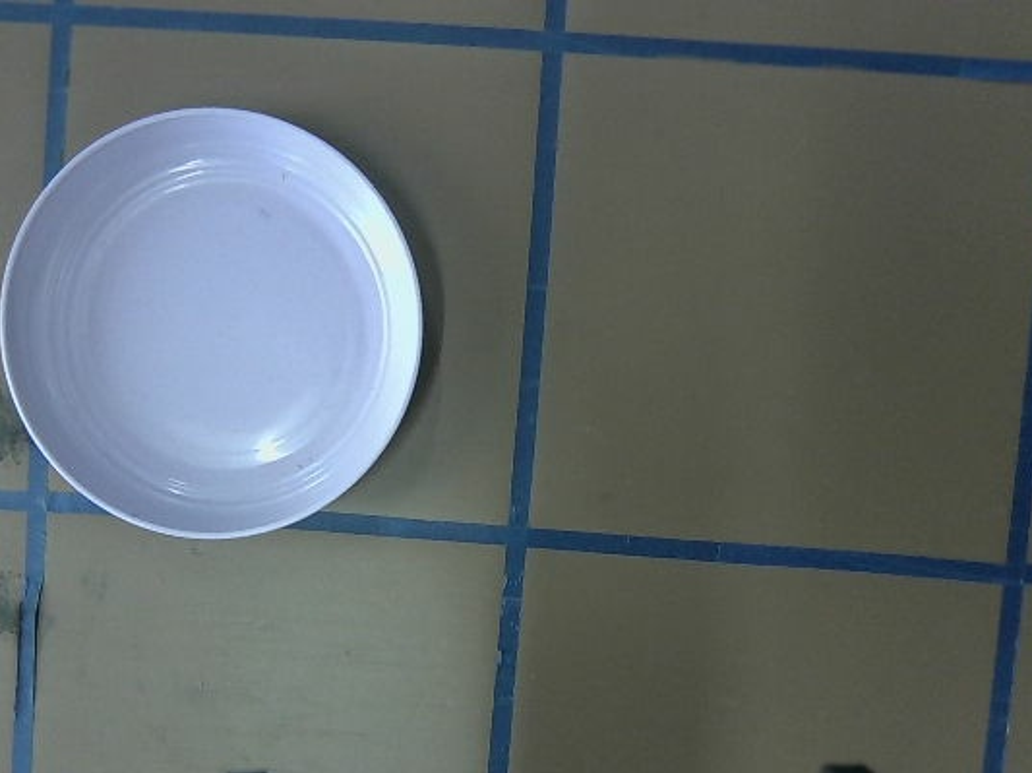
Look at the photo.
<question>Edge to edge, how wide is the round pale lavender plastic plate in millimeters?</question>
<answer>196 mm</answer>
